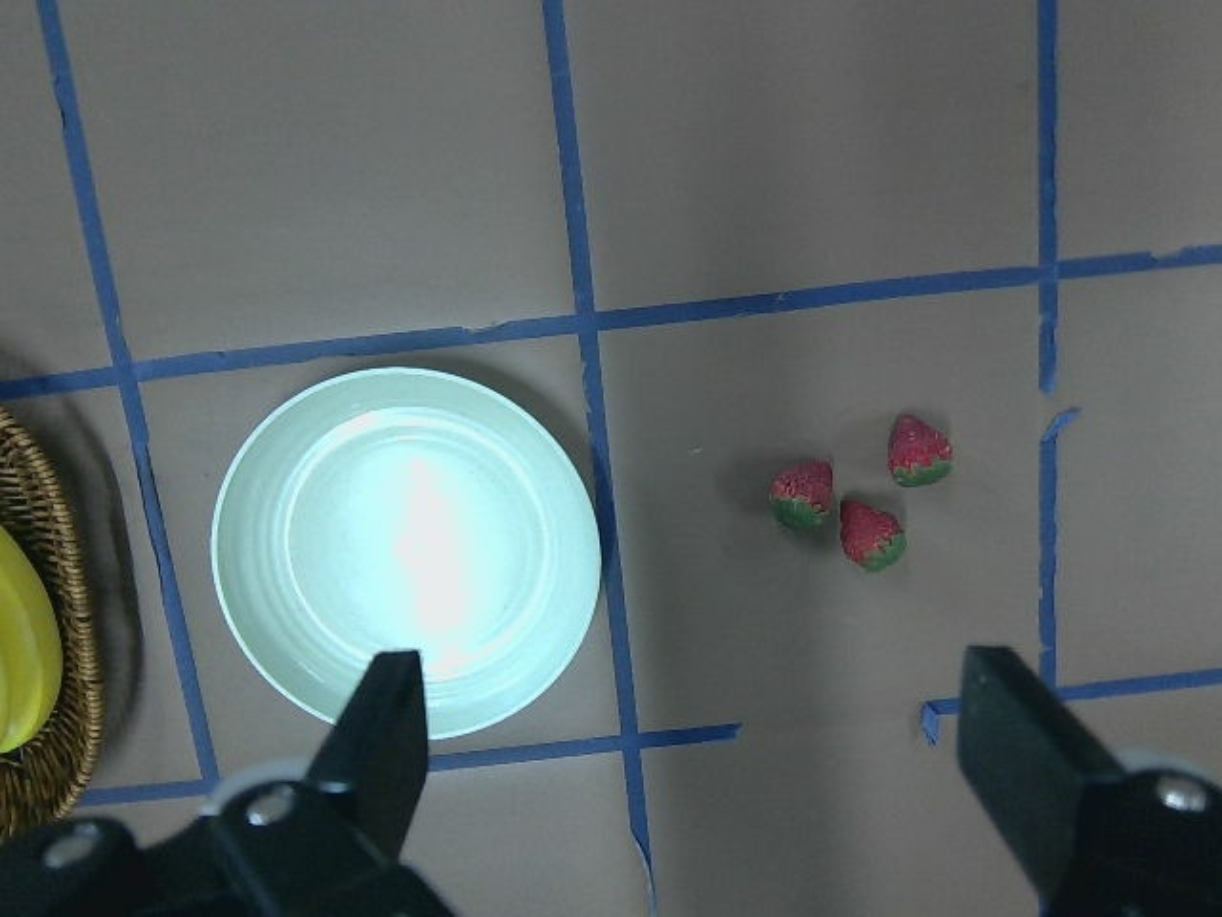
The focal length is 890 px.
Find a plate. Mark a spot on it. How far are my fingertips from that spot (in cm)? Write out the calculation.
Where the fingertips would meet: pixel (690, 672), depth ≈ 15.9 cm
Plate: pixel (401, 511), depth ≈ 46.6 cm
Ahead = object depth − fingertip depth = 46.6 − 15.9 = 30.7 cm
Right of the fingertips ≈ -12.9 cm
Down from the fingertips ≈ -1.0 cm
Straight-line distance = √(ahead² + right² + down²) = √(30.7² + (-12.9)² + (-1.0)²) = 33.3 cm
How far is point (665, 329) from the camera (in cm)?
45.7
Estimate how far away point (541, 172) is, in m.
0.440
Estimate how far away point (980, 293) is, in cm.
45.8
